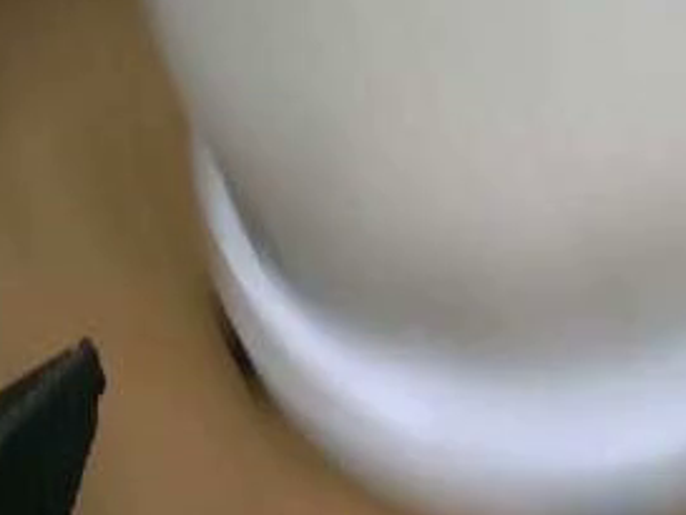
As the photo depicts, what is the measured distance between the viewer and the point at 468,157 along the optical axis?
302 mm

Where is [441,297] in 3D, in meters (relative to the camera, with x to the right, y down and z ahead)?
(0.044, 0.014, 0.360)

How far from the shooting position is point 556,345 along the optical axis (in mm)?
369

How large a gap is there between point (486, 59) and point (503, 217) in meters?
0.055

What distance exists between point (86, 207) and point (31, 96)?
0.491 feet

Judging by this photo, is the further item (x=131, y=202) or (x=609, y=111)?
(x=131, y=202)

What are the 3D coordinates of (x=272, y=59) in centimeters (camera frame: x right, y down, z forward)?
(-2.7, -5.7, 32.3)

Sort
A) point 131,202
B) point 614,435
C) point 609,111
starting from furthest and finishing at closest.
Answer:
point 131,202
point 614,435
point 609,111

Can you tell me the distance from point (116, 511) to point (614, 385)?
0.301 meters

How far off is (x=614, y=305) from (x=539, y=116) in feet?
0.314

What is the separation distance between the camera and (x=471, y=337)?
0.375 meters

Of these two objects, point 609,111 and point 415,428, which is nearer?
point 609,111

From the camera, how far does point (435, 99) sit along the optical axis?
29.3 cm

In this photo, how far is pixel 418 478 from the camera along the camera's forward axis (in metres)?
0.402

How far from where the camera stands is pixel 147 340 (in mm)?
573

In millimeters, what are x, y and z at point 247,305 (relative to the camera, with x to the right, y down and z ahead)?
(-52, 21, 451)

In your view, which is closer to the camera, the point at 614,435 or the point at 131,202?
the point at 614,435

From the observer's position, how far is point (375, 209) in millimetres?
336

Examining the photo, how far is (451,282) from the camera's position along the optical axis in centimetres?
35.0

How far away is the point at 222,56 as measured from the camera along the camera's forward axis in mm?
343

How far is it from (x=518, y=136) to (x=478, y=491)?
0.155m

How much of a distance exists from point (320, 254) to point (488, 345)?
85mm

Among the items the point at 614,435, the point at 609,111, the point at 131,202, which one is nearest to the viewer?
the point at 609,111
